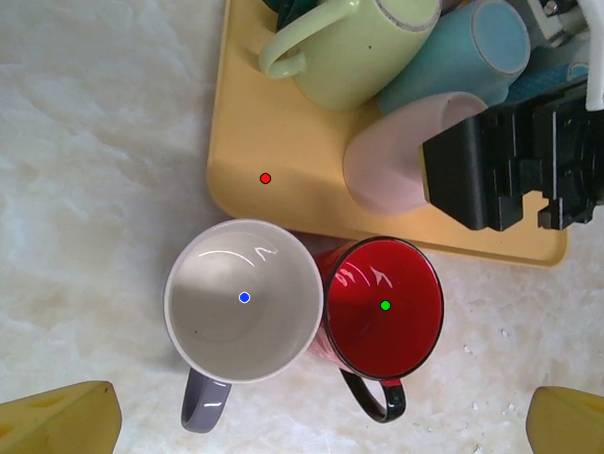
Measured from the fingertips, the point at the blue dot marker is 21.3 centimetres away.
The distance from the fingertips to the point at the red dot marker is 24.3 centimetres.
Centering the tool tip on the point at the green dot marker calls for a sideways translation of 4.8 centimetres to the right.
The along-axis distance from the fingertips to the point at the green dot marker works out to 20.2 centimetres.
